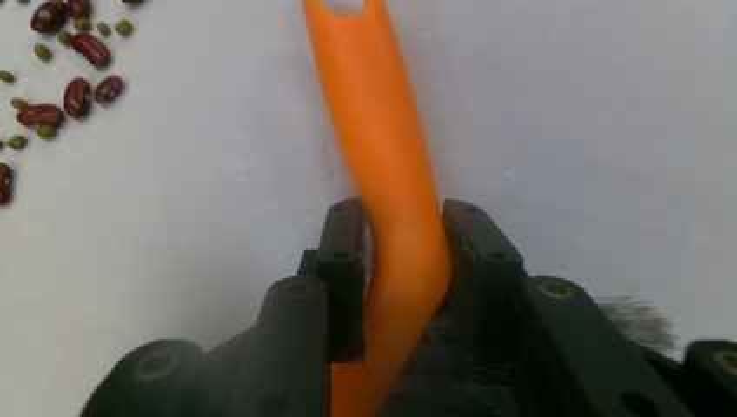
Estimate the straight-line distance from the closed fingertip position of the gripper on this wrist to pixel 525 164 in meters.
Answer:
0.05

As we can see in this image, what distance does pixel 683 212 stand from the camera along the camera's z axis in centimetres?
11.5

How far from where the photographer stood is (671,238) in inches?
4.46

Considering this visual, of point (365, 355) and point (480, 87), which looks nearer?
point (365, 355)

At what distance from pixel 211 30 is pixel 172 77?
0.02m

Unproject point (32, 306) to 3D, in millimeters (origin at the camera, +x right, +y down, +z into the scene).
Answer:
(-103, 31, 116)

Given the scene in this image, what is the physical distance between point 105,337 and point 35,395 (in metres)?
0.02

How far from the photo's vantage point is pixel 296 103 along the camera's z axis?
0.421 feet

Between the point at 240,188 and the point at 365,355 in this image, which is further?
the point at 240,188

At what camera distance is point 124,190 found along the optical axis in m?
0.12

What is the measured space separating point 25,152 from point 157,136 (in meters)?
0.05

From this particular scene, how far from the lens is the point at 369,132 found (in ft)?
0.29

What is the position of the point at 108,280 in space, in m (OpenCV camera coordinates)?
(-0.080, 0.023, 0.116)

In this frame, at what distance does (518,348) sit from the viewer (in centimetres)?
6.8

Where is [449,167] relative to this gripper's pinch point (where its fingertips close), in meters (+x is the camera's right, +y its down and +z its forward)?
(0.017, -0.019, 0.009)

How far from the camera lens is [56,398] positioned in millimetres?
109

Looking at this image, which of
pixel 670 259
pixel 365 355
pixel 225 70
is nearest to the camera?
pixel 365 355

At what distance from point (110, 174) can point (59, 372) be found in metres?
0.06

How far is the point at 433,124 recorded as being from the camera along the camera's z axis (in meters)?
0.12

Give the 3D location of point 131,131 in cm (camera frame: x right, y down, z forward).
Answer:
(-8.1, -2.6, 12.9)

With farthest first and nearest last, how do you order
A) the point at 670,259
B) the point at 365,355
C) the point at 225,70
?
the point at 225,70 > the point at 670,259 > the point at 365,355

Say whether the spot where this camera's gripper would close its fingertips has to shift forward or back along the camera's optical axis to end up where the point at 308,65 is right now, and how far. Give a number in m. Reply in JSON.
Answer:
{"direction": "forward", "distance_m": 0.020}

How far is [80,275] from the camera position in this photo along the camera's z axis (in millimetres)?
117

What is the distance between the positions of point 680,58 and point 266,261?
0.502 ft

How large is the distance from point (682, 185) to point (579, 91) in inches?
1.69

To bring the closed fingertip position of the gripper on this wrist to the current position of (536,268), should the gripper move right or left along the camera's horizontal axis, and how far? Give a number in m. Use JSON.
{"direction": "right", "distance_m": 0.042}
